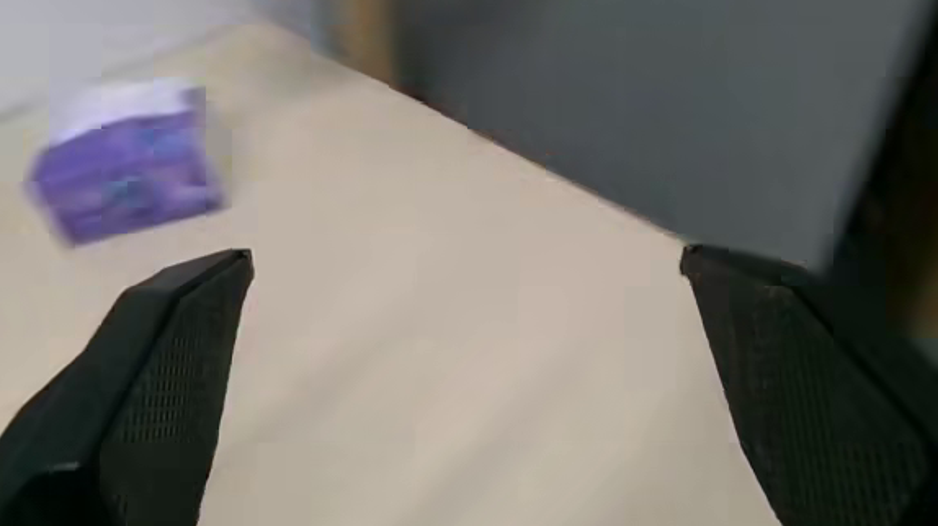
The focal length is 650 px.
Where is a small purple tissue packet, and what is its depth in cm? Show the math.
Pixel: (126, 165)
Endpoints: (29, 180), (205, 137)
Apparent size = sqrt((205 - 29)**2 + (180 - 137)**2) = 181 px
Physical size ~ 12.1 cm
Depth = focal length * physical size / apparent size = 650 * 12.1 / 181 = 43.5 cm
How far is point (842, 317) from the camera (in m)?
0.072
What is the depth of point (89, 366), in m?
0.067
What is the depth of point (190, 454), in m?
0.077
